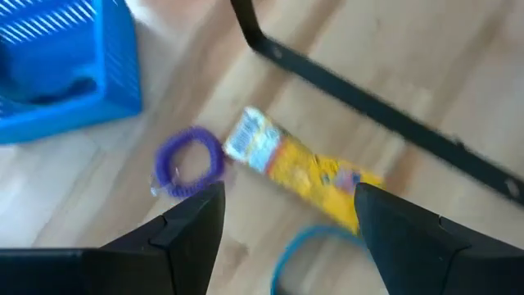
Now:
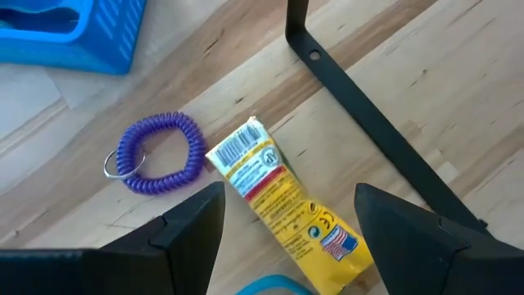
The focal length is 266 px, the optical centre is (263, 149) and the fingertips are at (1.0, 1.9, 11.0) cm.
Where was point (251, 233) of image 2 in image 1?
[280, 200]
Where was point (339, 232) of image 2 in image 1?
[345, 172]
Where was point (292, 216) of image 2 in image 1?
[306, 174]
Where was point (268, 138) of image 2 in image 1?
[266, 119]
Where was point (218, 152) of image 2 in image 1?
[231, 144]
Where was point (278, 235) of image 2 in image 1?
[300, 193]
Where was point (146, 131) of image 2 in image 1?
[171, 150]
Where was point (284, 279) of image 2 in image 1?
[319, 228]
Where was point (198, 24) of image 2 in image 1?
[184, 53]
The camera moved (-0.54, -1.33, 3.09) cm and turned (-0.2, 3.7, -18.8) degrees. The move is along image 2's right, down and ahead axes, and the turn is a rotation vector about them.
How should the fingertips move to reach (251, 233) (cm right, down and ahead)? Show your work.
In image 1: (280, 200)
Lens distortion: small
With the camera's turn undone = (280, 200) rotated by (0.2, -3.7, 18.8) degrees = (246, 199)
Shift in y = 199 - 233 = -34 px
Pixels from centre = 199 - 149 = 50 px
Depth = (focal length · move down - pixels from centre · move ahead) / shift = (266 · (-1.33) - 50 · 3.09) / (-34) = (-353.78 - 154.5) / (-34) = -508.28 / (-34) = 14.9 cm
Right of the camera = (x - centre x) · depth / focal length = (251 - 263) · 14.9 / 266 = -0.7 cm
Down from the camera = (y - centre y) · depth / focal length = (233 - 149) · 14.9 / 266 = 4.7 cm
Offset = (right, down, depth) - fingertips = (-0.7, 4.7, 14.9) - (1.0, 1.9, 11.0) = (-1.7, 2.8, 3.9) cm
Between the fingers? no
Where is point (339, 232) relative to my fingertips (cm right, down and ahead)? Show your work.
In image 1: (345, 172)
Lens distortion: small
With the camera's turn undone = (345, 172) rotated by (0.2, -3.7, 18.8) degrees = (315, 193)
Shift in y = 193 - 232 = -39 px
Pixels from centre = 193 - 149 = 44 px
Depth = (focal length · move down - pixels from centre · move ahead) / shift = (266 · (-1.33) - 44 · 3.09) / (-39) = (-353.78 - 135.96) / (-39) = -489.74 / (-39) = 12.6 cm
Right of the camera = (x - centre x) · depth / focal length = (339 - 263) · 12.6 / 266 = 3.6 cm
Down from the camera = (y - centre y) · depth / focal length = (232 - 149) · 12.6 / 266 = 3.9 cm
Offset = (right, down, depth) - fingertips = (3.6, 3.9, 12.6) - (1.0, 1.9, 11.0) = (2.6, 2.0, 1.6) cm
Between the fingers? no
